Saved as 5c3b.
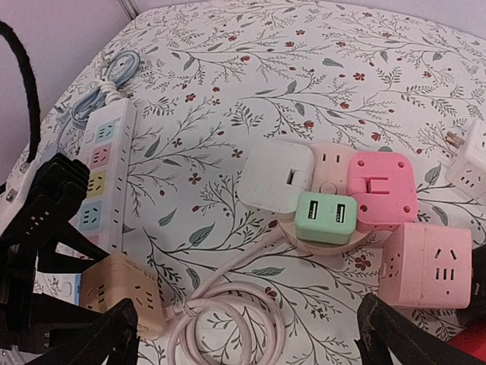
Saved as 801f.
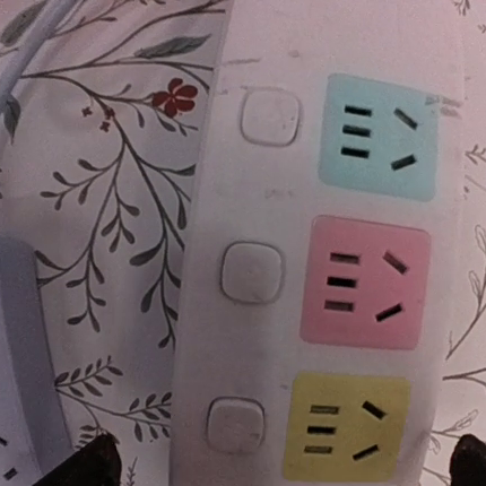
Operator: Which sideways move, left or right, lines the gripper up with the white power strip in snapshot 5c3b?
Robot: left
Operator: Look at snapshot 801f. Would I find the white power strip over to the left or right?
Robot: right
